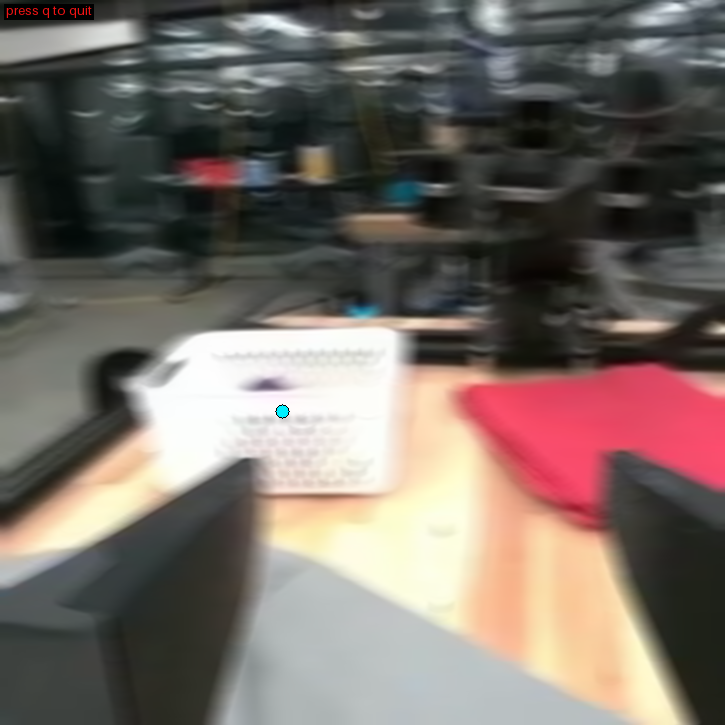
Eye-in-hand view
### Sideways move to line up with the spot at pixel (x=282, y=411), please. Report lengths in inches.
2.7 inches to the left

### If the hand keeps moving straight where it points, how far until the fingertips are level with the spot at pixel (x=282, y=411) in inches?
about 12.2 inches

